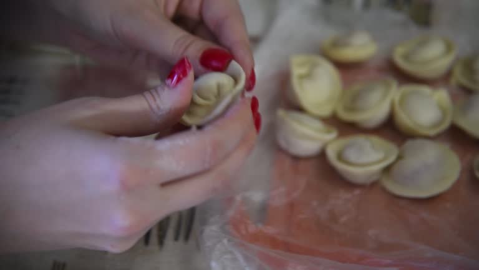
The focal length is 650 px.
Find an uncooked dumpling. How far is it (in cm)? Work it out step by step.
Pixel: (422, 170)
Endpoints: (382, 184), (458, 157)
Apparent size = √((458 - 382)² + (184 - 157)²) = 81 px
Physical size ≈ 4.3 cm
Depth = focal length × physical size / apparent size = 650 × 4.3 / 81 = 34.5 cm
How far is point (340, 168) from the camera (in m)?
0.352
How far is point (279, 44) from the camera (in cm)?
47.0
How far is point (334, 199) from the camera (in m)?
0.350
